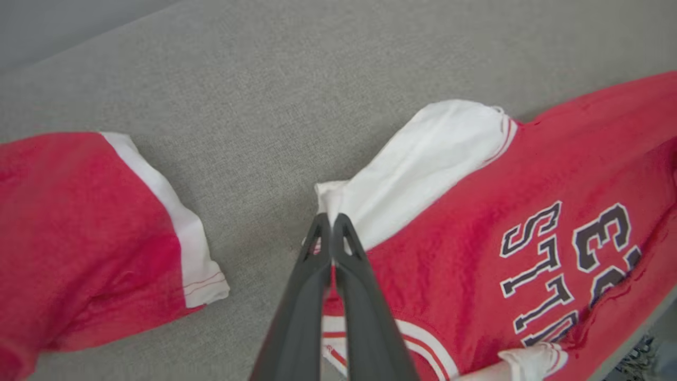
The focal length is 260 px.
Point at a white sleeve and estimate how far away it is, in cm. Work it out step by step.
Pixel: (423, 159)
Edges: (394, 134), (440, 196)
Size in pixels = √((440 − 394)² + (196 − 134)²) = 77 px
Physical size ≈ 4.4 cm
Distance = focal length × physical size ÷ size in pixels = 260 × 4.4 ÷ 77 = 14.9 cm
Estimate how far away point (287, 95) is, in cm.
19.5
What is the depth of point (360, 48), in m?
0.209
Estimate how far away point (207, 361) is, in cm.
16.5
